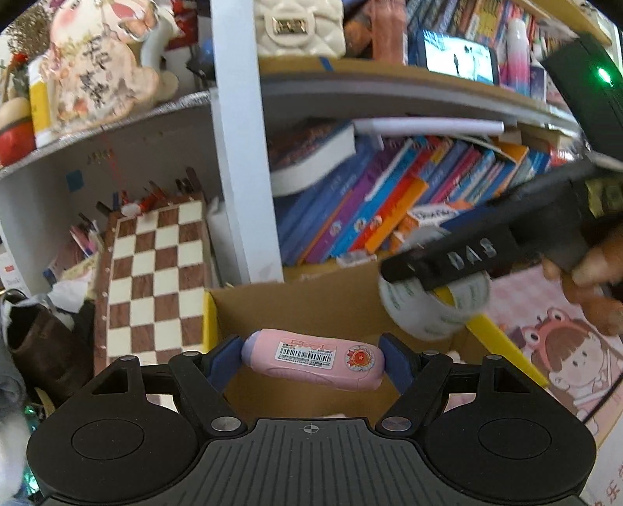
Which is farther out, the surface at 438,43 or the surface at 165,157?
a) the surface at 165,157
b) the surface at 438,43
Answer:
a
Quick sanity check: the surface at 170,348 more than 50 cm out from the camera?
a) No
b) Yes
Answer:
a
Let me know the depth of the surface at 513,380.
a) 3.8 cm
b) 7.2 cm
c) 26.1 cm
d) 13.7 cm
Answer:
b
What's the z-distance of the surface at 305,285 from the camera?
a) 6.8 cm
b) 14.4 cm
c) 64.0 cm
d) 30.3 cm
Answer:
d
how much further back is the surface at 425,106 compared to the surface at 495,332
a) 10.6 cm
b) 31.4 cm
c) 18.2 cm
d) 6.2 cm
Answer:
b
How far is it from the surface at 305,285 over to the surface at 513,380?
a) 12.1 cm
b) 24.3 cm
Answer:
b
